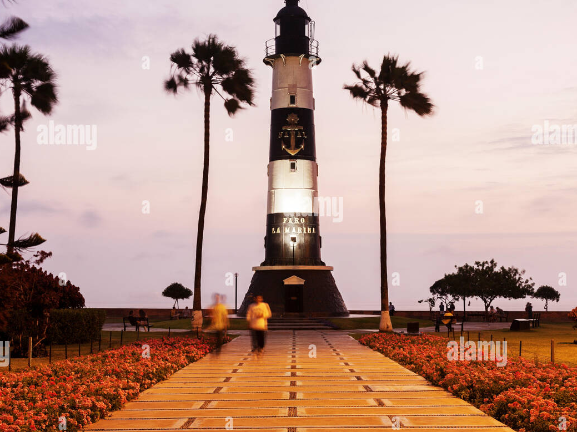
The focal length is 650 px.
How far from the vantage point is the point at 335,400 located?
10447 mm

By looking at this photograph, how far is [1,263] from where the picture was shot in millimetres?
19577

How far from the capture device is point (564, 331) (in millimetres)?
32027

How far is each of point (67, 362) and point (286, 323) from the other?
72.3 ft

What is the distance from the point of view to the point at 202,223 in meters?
31.5

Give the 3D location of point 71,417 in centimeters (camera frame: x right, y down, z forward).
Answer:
(-295, 275, 886)

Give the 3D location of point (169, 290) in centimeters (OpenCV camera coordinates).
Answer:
(-1133, 717, 6197)

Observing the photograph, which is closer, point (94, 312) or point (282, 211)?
point (94, 312)

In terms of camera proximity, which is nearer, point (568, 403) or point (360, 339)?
point (568, 403)

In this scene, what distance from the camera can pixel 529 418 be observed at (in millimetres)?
8307

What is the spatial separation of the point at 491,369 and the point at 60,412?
27.4 feet

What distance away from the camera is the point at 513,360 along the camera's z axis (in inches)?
591

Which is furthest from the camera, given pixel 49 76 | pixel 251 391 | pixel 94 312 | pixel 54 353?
pixel 49 76

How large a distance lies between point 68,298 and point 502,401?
21058 mm

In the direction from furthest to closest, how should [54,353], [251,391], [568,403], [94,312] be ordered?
[94,312] → [54,353] → [251,391] → [568,403]

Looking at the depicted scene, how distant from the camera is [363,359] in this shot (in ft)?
58.3

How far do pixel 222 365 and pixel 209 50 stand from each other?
20.5 m

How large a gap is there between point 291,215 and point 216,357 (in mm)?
24467

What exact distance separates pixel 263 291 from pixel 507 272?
41806 millimetres

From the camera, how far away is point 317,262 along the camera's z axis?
4308cm

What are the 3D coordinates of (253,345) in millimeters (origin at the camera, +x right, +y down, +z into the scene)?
(-955, 3542, 17632)

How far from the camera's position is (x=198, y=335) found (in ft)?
87.6

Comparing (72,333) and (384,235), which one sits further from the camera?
(384,235)
